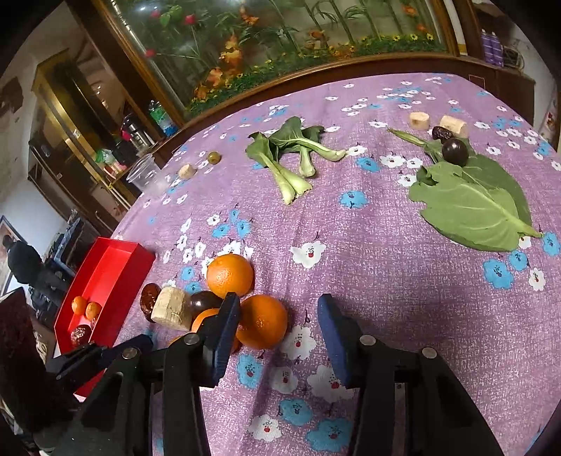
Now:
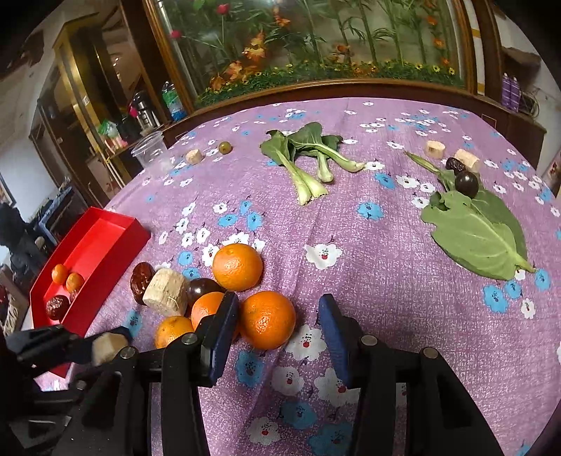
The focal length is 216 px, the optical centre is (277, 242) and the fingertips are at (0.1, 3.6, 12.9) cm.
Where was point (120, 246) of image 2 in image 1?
[128, 270]
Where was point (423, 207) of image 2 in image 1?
[411, 185]
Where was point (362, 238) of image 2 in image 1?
[346, 228]
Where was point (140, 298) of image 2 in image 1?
[149, 317]
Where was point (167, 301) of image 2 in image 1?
[171, 317]
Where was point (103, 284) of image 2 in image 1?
[119, 309]
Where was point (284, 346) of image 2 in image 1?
[278, 346]
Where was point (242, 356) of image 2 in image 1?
[242, 359]
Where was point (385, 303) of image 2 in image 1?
[375, 294]
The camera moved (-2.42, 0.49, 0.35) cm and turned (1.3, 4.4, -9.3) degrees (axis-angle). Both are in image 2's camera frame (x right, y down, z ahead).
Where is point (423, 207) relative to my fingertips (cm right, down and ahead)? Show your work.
Same point in image 1: (411, 185)
Lens distortion: too large to triangulate
Estimated depth ≈ 16.3 cm
Right of the camera ≈ 13.5 cm
Down from the camera ≈ -3.1 cm
From the fingertips = (right, down, depth) − fingertips = (13.5, -3.1, 16.3) − (0.1, 3.6, 12.9) = (13.4, -6.7, 3.4) cm
Between the fingers? no
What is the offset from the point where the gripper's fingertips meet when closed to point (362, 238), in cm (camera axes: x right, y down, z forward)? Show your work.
Same point in image 1: (346, 228)
Lens distortion: small
With the camera's turn undone = (346, 228) rotated by (-1.3, -4.4, 9.3) degrees = (329, 243)
Shift in x = 329 − 362 = -33 px
Pixels from centre = 329 − 277 = 52 px
Depth = (focal length × move right − pixels from centre × move ahead) / shift = (216 × (-2.42) − 52 × 0.35) / (-33) = (-522.72 − 18.2) / (-33) = -540.92 / (-33) = 16.4 cm
Right of the camera ≈ 6.8 cm
Down from the camera ≈ -0.3 cm
From the fingertips = (right, down, depth) − fingertips = (6.8, -0.3, 16.4) − (0.1, 3.6, 12.9) = (6.7, -3.9, 3.5) cm
Between the fingers? no
